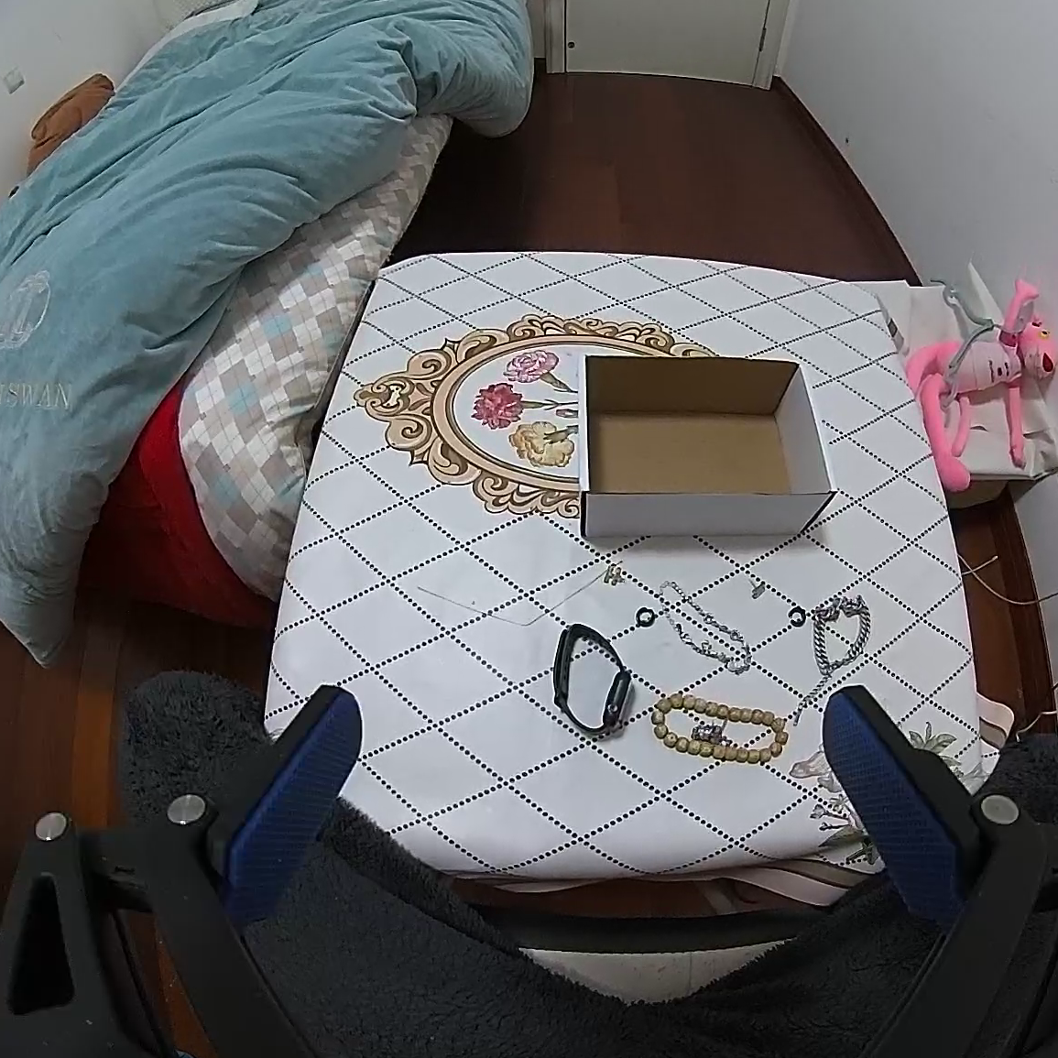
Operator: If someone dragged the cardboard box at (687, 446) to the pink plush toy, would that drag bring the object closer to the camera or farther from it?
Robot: farther
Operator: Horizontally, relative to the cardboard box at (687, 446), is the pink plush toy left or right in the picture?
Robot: right
